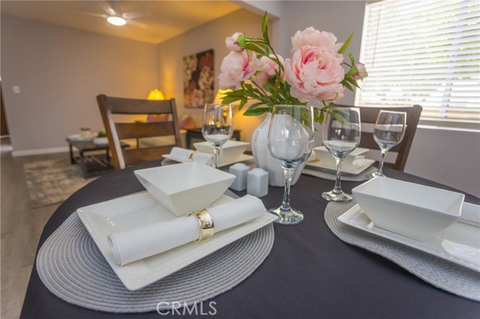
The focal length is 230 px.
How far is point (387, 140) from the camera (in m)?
0.858
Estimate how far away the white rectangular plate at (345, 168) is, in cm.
90.3
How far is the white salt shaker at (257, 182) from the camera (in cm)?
65.4
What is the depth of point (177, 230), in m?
0.338
